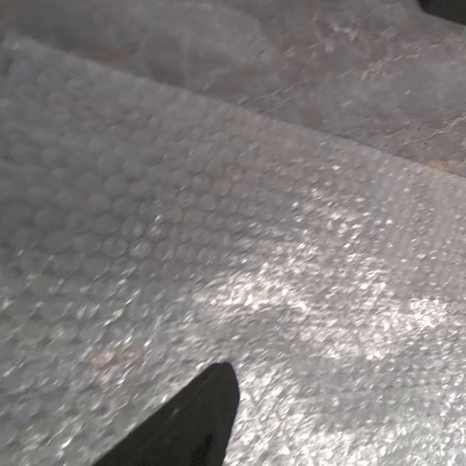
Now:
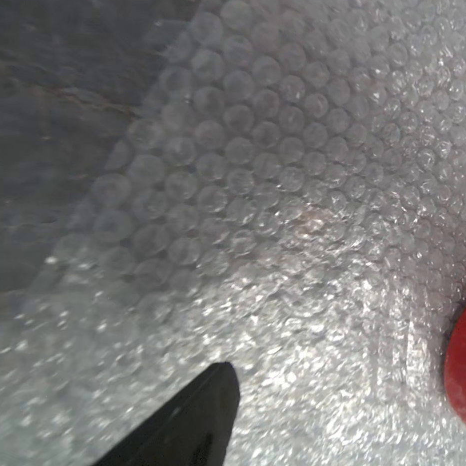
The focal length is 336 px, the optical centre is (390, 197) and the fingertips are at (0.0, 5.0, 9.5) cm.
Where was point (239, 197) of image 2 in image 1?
[9, 371]
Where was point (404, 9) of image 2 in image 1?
[139, 151]
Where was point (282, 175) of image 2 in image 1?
[51, 333]
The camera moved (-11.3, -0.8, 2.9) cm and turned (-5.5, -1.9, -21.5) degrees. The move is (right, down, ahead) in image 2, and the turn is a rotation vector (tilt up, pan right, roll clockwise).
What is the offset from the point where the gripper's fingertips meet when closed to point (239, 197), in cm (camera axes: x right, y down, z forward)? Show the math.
Same point in image 1: (9, 371)
Lens distortion: small
With the camera's turn undone = (9, 371) rotated by (5.5, 1.9, 21.5) degrees = (13, 189)
Parallax in x = 13 - 239 = -226 px
Pixels from centre = 13 - 390 = -377 px
Depth = (focal length * move right - pixels from centre * move ahead) / parallax = (336 * (-11.3) - (-377) * 2.9) / (-226) = (-3796.8 - (-1093.3)) / (-226) = -2703.5 / (-226) = 12.0 cm
Right of the camera = (x - centre x) * depth / focal length = (239 - 390) * 12.0 / 336 = -5.4 cm
Down from the camera = (y - centre y) * depth / focal length = (197 - 197) * 12.0 / 336 = 0.0 cm
From the fingertips = (right, down, depth) - fingertips = (-5.4, 0.0, 12.0) - (0.0, 5.0, 9.5) = (-5.4, -5.0, 2.5) cm
Between the fingers? no
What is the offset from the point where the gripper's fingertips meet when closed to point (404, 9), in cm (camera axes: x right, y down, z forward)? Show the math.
Same point in image 1: (139, 151)
Lens distortion: small
With the camera's turn undone = (139, 151) rotated by (5.5, 1.9, 21.5) degrees = (189, 31)
Parallax in x = 189 - 404 = -215 px
Pixels from centre = 189 - 390 = -201 px
Depth = (focal length * move right - pixels from centre * move ahead) / parallax = (336 * (-11.3) - (-201) * 2.9) / (-215) = (-3796.8 - (-582.9)) / (-215) = -3213.9 / (-215) = 14.9 cm
Right of the camera ~ 0.6 cm
Down from the camera ~ -7.8 cm
From the fingertips = (right, down, depth) - fingertips = (0.6, -7.8, 14.9) - (0.0, 5.0, 9.5) = (0.6, -12.8, 5.4) cm
Between the fingers? no
